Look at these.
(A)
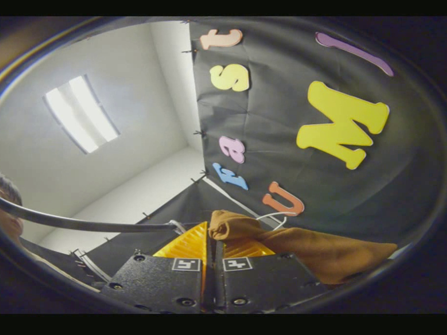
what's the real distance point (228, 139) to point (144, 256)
Just about 0.807m.
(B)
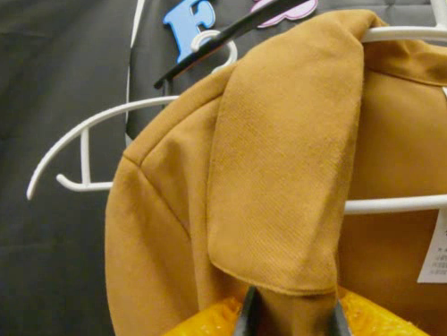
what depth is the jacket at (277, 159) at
0.096m from the camera.
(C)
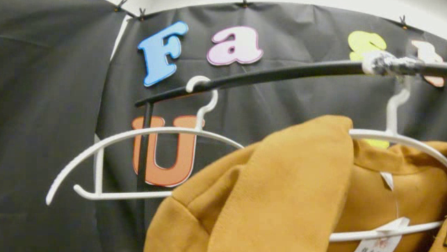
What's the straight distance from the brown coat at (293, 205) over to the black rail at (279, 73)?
Close to 0.168m.
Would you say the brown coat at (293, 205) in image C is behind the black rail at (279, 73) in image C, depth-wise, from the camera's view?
No
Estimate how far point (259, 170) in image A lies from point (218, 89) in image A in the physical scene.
I'd say 0.531m.
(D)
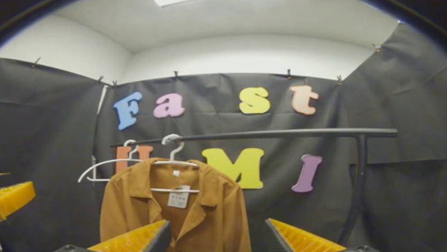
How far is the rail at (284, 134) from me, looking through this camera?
It's roughly 0.292m from the lens.
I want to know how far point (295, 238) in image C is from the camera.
0.090m.
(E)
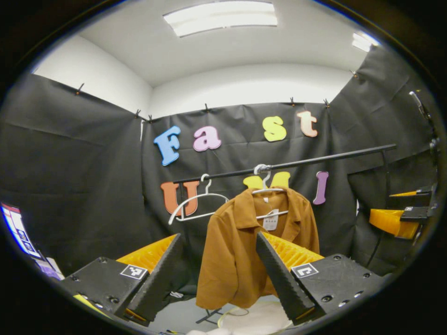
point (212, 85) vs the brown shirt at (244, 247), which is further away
Point (212, 85) is deeper.
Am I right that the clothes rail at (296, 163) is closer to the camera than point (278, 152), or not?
Yes
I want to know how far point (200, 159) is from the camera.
1.085m, roughly.
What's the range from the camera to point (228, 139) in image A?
0.827m.
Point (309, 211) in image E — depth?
About 0.434m.
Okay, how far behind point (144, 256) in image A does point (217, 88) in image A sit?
0.551m, approximately.
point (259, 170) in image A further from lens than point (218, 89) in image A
Yes
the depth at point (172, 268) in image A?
Estimated at 0.055m.
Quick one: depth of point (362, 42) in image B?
Estimated at 0.109m.
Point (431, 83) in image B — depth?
That's 0.113m.
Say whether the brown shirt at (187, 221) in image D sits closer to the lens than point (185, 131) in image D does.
Yes
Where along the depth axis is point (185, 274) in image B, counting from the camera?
It's 0.132m away.
